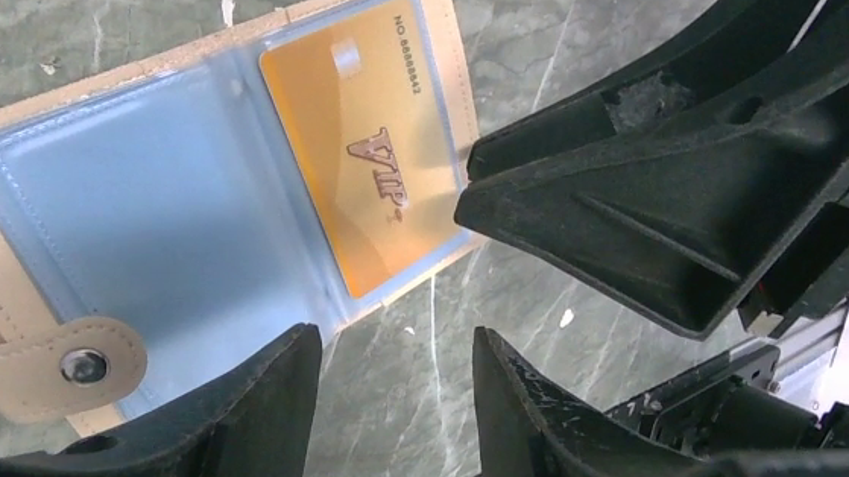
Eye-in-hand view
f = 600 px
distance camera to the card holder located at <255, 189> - 17.2 centimeters
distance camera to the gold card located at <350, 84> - 18.0 centimeters
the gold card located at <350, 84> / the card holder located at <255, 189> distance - 4.3 centimeters
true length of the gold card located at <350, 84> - 8.5 centimeters
